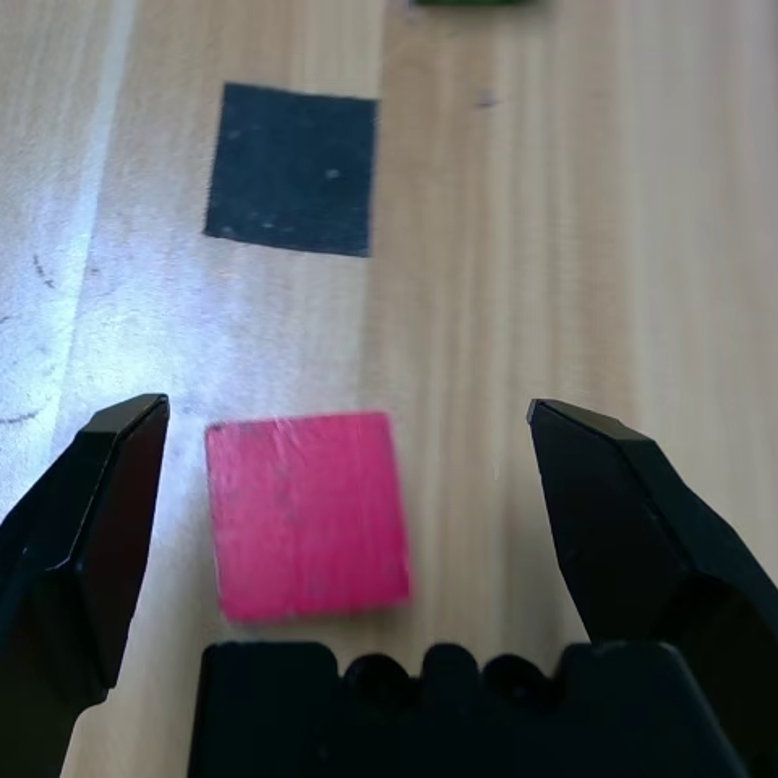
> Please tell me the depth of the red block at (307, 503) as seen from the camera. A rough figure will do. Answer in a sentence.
The distance between the lens and the red block at (307, 503) is 13 cm.
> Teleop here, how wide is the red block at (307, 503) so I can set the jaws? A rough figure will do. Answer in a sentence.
The red block at (307, 503) measures 4 cm across.
